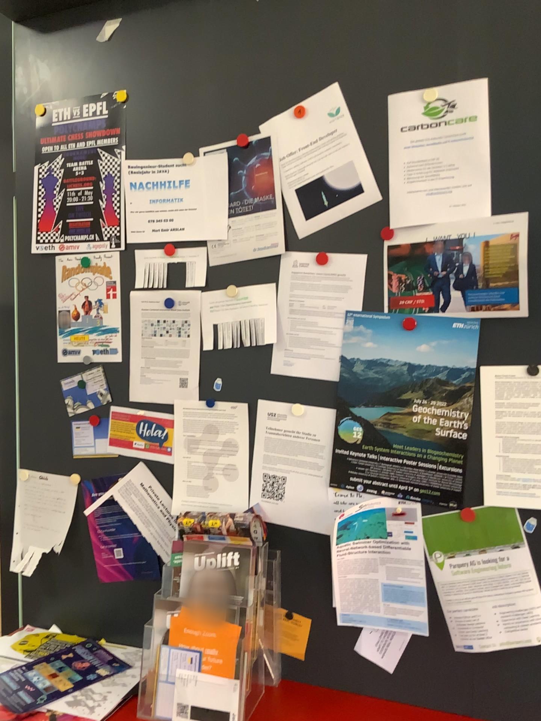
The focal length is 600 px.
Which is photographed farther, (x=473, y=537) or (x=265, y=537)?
(x=265, y=537)

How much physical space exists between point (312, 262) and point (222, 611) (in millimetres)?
819

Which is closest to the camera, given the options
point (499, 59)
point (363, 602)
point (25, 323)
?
point (499, 59)

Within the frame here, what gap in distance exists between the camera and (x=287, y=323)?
4.70 ft

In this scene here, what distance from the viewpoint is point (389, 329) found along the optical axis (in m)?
1.36

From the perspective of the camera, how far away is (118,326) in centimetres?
162

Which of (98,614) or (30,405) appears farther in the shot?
(30,405)

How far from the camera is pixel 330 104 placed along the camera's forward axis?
1.39m

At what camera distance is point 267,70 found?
1.45 m

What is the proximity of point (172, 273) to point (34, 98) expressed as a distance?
2.28ft

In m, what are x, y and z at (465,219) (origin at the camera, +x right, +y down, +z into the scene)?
(0.42, -0.28, 1.27)

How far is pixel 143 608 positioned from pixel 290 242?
103cm

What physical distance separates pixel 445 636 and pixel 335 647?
258mm

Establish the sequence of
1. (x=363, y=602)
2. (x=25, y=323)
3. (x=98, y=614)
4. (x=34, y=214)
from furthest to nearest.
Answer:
(x=25, y=323) → (x=34, y=214) → (x=98, y=614) → (x=363, y=602)

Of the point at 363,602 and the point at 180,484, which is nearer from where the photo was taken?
the point at 363,602

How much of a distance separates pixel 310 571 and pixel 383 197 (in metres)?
0.89

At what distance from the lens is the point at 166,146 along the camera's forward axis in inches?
61.3

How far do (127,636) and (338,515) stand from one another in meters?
0.71

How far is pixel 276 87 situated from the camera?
4.74 ft

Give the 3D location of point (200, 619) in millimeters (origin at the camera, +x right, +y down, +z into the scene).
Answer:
(-153, 590, 1326)

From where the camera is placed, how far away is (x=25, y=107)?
2.09m

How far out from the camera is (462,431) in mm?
1297

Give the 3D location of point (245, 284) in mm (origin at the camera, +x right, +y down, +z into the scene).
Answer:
(-60, -168, 1479)
